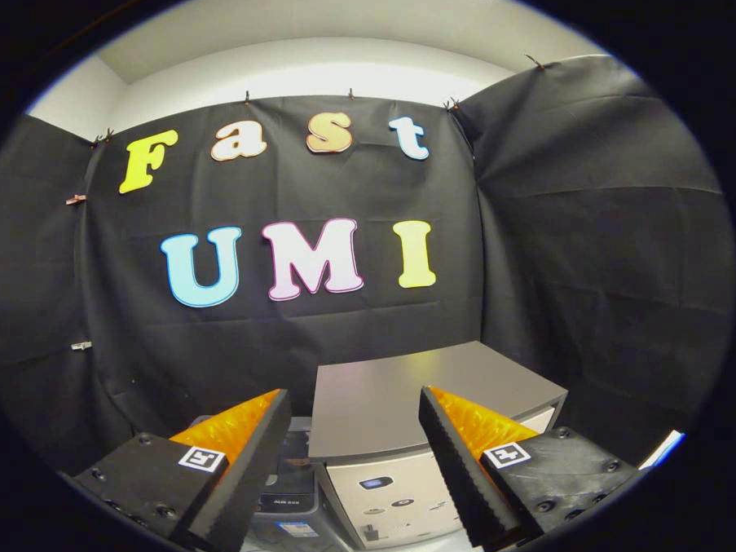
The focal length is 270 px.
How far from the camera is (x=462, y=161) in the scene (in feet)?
3.713

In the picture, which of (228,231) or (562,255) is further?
(228,231)

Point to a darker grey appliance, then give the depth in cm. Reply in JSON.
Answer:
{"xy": [293, 481], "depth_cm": 37.7}

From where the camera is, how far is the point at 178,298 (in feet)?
2.610

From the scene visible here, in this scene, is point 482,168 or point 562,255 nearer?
point 562,255

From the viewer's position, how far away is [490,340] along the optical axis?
3.406 feet

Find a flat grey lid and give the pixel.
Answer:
(414, 395)

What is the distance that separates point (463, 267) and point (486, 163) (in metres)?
0.564

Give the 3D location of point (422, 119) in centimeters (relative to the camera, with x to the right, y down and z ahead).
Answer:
(28.2, -90.1, 110.2)

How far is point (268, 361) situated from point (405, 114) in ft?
4.599

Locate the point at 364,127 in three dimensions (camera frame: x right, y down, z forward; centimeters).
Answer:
(-0.6, -76.0, 102.1)

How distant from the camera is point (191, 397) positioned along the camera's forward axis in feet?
2.548

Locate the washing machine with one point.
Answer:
(390, 497)

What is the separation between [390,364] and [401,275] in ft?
1.833

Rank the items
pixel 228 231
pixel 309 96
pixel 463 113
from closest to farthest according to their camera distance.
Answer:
1. pixel 228 231
2. pixel 309 96
3. pixel 463 113

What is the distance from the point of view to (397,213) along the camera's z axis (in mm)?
1041

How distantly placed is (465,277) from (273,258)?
78.2 centimetres

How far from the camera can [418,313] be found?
3.417ft

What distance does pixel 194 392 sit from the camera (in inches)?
30.86

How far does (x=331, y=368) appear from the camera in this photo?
0.525m
